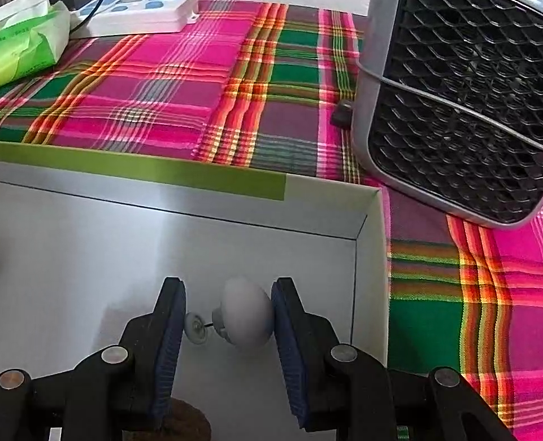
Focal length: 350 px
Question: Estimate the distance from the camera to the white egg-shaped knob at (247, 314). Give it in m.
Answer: 0.111

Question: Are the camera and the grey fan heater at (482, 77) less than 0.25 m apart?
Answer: yep

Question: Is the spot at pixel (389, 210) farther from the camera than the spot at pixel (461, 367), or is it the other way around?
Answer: spot at pixel (389, 210)

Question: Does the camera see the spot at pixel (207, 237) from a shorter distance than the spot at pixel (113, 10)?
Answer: yep

